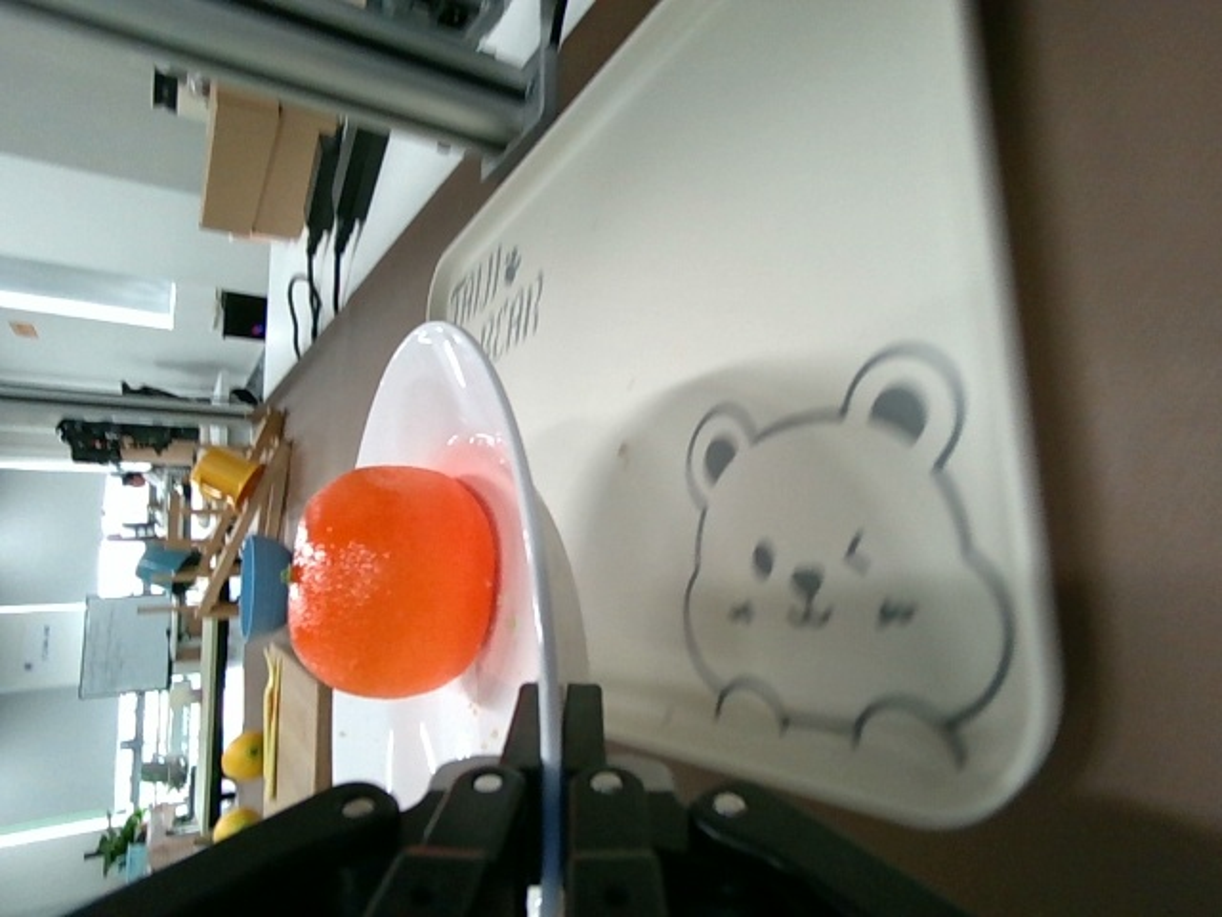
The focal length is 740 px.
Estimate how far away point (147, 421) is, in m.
1.298
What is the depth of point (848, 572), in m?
0.186
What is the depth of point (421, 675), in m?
0.204
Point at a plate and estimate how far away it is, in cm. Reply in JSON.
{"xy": [440, 415], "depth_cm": 23.5}
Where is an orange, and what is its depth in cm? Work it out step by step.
Pixel: (392, 591)
Endpoints: (392, 467), (392, 696)
Span in the image = 696 - 467 = 229 px
Real span ≈ 6.4 cm
Distance from the camera = focal length · real span / span in the image = 740 · 6.4 / 229 = 20.7 cm
